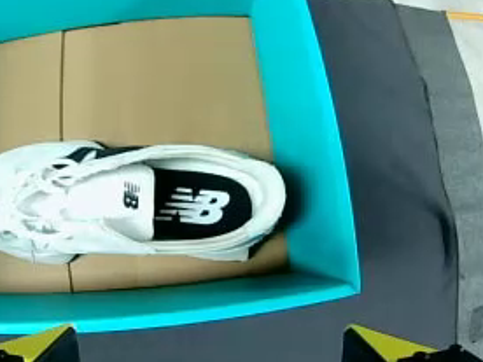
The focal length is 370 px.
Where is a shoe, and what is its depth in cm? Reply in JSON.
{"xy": [42, 203], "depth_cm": 25.5}
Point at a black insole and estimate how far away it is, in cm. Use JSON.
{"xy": [198, 205], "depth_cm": 30.2}
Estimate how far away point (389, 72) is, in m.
0.393
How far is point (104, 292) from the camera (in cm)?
31.4
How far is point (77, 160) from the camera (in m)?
0.265
